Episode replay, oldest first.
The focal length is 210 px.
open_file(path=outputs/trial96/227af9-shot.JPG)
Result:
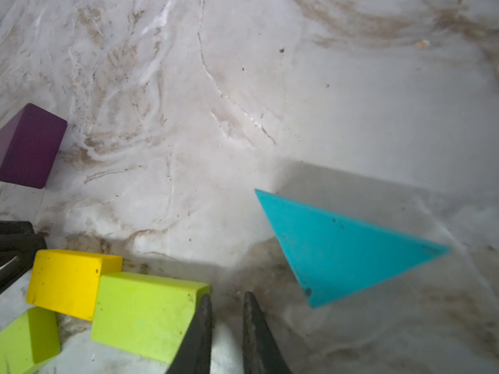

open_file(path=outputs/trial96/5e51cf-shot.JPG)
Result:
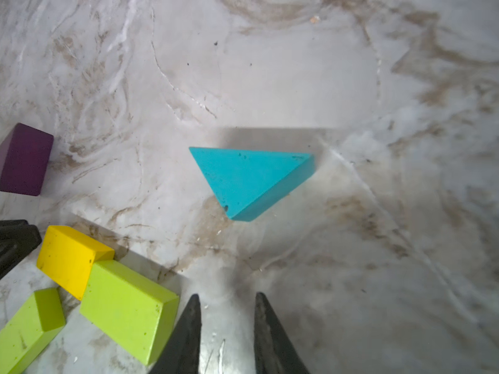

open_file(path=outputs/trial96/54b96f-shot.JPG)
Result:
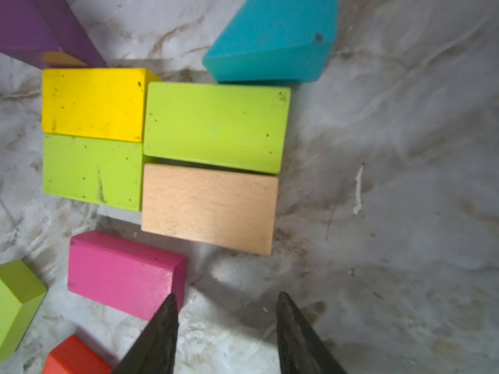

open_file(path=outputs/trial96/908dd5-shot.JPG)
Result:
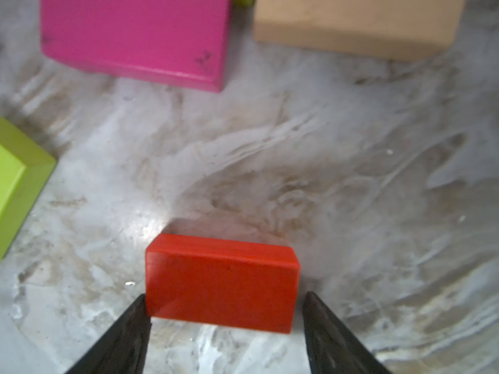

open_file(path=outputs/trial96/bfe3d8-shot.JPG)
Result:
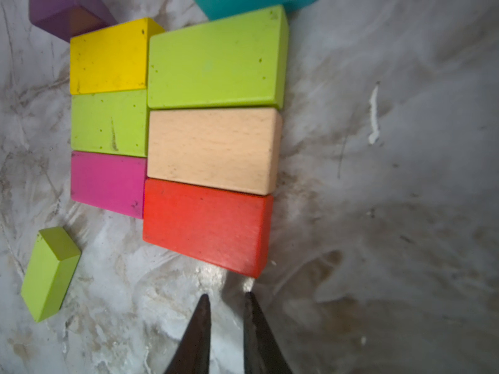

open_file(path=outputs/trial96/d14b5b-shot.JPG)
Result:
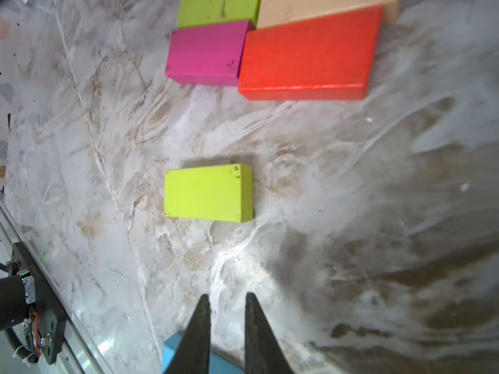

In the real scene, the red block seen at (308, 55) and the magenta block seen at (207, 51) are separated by 6.0 centimeters, point to point.
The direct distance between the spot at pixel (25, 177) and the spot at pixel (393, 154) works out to 48.8 centimeters.
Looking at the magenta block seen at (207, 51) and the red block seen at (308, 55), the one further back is the magenta block.
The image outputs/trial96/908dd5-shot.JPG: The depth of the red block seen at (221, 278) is 8.0 centimeters.
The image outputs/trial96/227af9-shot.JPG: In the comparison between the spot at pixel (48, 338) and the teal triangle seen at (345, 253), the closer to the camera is the teal triangle seen at (345, 253).
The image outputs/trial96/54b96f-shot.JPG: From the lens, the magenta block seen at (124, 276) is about 9.3 centimeters away.
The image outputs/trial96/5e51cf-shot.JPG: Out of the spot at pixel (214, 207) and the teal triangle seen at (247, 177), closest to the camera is the teal triangle seen at (247, 177).
